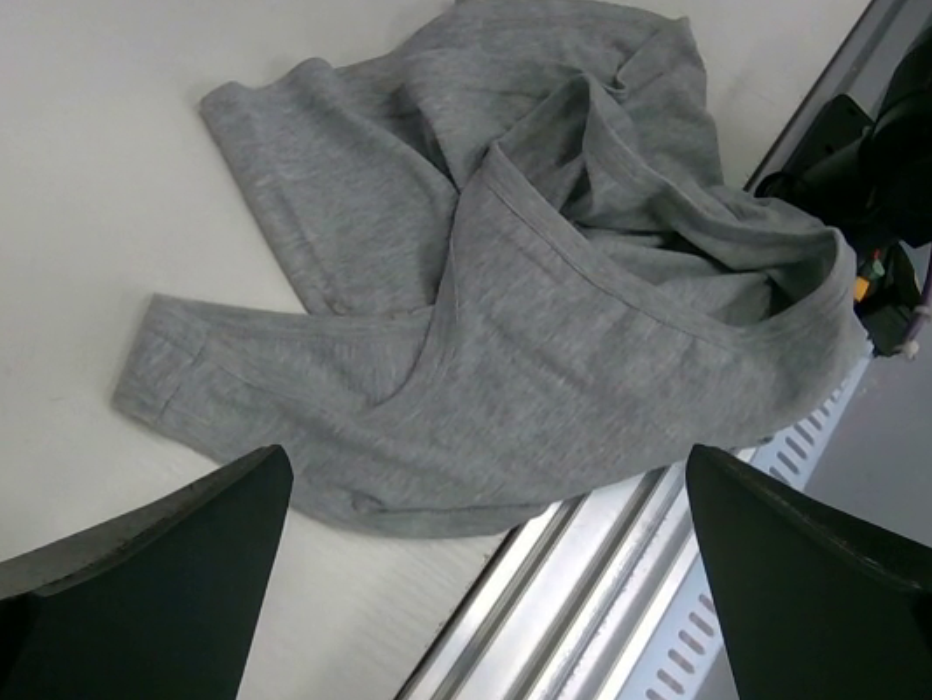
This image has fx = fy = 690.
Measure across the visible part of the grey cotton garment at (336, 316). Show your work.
True size ≈ 33.5 cm
Endpoints: (116, 395), (720, 179)
Apparent size = √((720 - 116)² + (395 - 179)²) = 641 px
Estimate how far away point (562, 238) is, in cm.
31.6
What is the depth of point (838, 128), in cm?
45.2
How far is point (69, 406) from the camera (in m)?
0.277
